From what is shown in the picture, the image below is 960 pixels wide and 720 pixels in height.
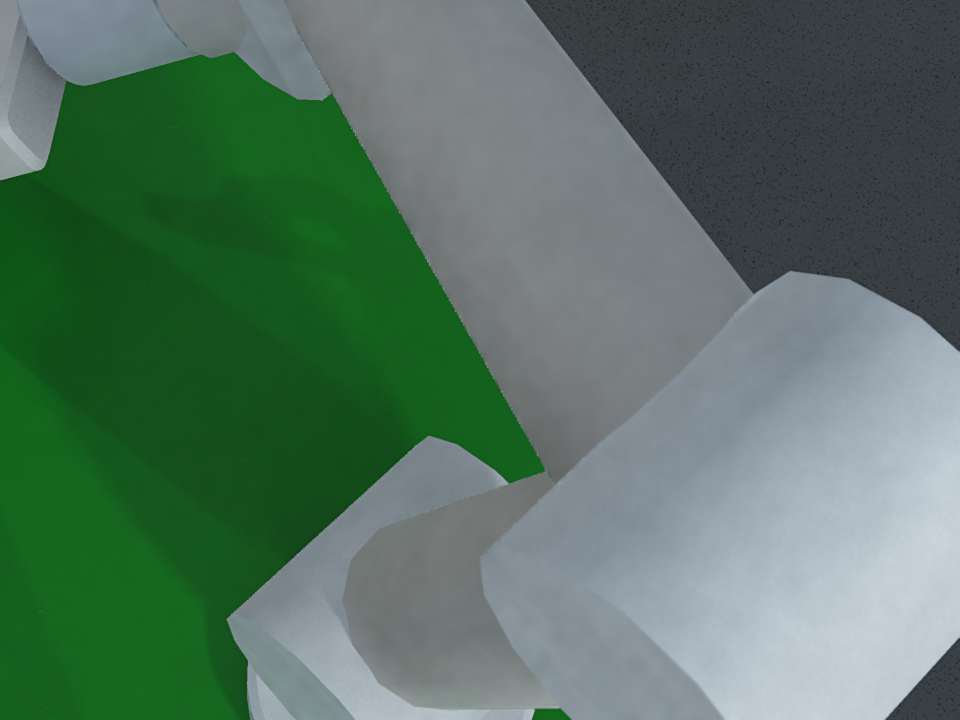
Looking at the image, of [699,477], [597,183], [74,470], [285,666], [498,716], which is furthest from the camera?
[74,470]

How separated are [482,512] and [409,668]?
0.093m

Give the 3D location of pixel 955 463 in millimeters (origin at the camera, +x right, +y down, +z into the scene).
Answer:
(110, 24, 474)

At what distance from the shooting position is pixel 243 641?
0.797m

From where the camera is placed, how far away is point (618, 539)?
18.13 inches

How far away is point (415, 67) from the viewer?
25.45 inches

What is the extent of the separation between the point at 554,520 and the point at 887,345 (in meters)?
0.089

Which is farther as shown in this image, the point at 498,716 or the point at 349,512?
the point at 498,716

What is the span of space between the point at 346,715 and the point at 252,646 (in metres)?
0.062

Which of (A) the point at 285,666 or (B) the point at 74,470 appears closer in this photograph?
(A) the point at 285,666

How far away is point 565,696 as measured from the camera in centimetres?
52.3

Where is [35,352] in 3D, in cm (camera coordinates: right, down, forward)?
(-20.9, -0.4, 95.9)

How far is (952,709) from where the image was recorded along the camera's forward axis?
5.795 feet

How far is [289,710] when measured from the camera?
82.4cm

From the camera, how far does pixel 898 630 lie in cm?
46.9

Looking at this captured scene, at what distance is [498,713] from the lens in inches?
34.63

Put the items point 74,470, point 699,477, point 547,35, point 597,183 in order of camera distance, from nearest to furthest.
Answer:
point 699,477 → point 597,183 → point 547,35 → point 74,470

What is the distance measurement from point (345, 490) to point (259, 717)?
0.125 meters

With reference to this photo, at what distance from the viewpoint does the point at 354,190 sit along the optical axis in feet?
3.311

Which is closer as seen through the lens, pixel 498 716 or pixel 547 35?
pixel 547 35

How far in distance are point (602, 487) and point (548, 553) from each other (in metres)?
0.022

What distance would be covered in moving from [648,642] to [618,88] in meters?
1.561

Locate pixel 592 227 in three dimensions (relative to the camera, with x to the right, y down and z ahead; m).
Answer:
(0.031, -0.036, 0.559)
